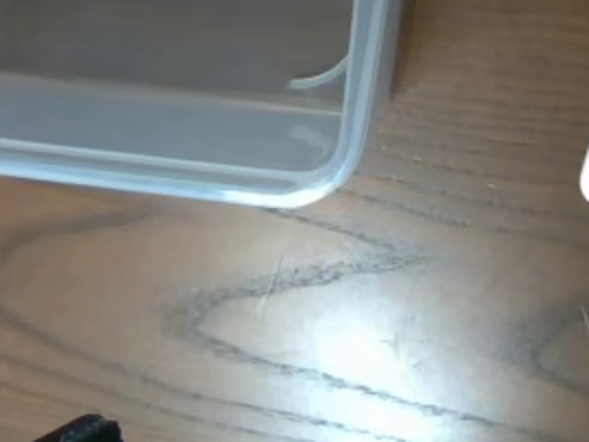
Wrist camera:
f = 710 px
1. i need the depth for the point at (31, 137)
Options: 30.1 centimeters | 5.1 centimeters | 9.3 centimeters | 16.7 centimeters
30.1 centimeters
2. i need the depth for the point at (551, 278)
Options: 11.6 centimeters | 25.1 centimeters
25.1 centimeters
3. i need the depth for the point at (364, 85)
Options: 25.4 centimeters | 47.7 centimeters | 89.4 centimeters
25.4 centimeters
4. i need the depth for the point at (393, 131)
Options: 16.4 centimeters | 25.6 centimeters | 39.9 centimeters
25.6 centimeters
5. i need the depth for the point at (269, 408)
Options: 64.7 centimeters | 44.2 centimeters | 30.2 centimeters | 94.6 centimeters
30.2 centimeters
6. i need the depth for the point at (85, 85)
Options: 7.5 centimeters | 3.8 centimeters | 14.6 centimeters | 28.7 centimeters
28.7 centimeters
